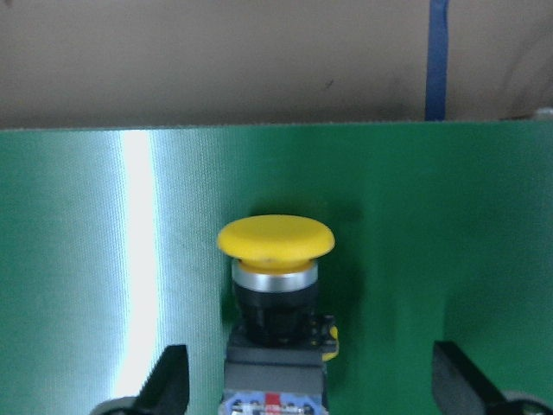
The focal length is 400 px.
lateral and vertical gripper move to the yellow button:
Left by 0.4 inches and up by 1.9 inches
viewer distance to the yellow button:
5.1 inches
